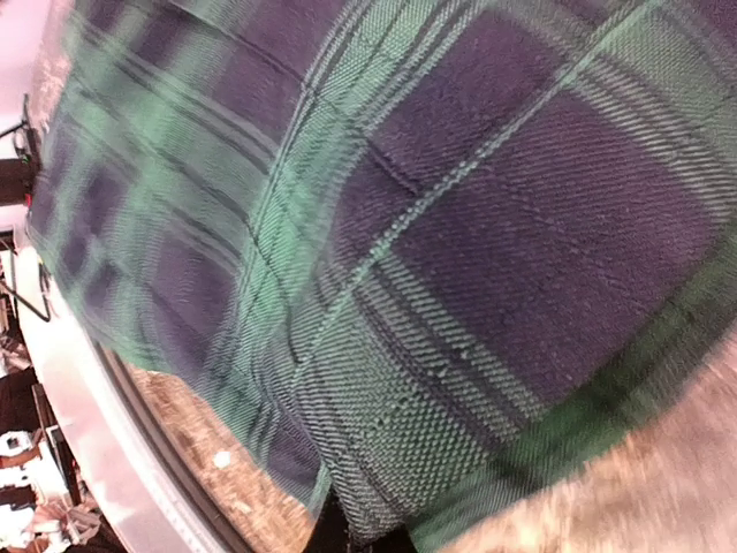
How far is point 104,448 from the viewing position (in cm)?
35.8

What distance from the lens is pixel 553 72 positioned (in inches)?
3.18

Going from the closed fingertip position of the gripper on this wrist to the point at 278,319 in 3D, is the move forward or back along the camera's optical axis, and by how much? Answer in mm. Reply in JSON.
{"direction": "forward", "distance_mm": 38}

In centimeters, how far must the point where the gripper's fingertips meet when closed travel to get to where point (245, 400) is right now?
7.1

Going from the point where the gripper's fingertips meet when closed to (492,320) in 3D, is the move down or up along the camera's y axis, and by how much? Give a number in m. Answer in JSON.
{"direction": "up", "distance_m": 0.041}

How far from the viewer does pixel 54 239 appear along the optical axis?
0.23 meters

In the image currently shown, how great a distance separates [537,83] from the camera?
8.4 centimetres

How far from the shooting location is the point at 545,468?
0.10 meters

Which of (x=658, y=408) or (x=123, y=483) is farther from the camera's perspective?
(x=123, y=483)

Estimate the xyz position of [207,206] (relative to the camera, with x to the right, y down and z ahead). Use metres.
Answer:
(-0.058, -0.027, 0.143)

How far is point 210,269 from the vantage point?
148mm

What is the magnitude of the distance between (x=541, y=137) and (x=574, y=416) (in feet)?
0.24

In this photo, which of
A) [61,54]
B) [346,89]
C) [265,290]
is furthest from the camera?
[61,54]

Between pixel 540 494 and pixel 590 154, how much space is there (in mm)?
98

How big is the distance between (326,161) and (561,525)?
137 mm

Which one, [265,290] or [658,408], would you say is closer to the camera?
[658,408]

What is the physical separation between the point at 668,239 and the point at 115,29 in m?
0.26

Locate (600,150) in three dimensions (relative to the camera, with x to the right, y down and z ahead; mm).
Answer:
(59, -31, 80)

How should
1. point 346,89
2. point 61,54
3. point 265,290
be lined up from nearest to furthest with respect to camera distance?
point 346,89, point 265,290, point 61,54

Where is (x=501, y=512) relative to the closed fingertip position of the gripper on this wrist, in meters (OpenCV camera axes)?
(0.046, 0.024, 0.013)

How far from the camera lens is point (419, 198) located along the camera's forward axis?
0.10 m

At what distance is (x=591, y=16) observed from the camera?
0.237 ft

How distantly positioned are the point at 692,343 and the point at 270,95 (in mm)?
147

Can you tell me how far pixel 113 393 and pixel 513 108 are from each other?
0.35m

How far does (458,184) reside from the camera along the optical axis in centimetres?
9.8

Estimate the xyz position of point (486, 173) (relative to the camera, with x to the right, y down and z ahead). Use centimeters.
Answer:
(3.3, -2.6, 9.4)

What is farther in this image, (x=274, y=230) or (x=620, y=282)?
(x=274, y=230)
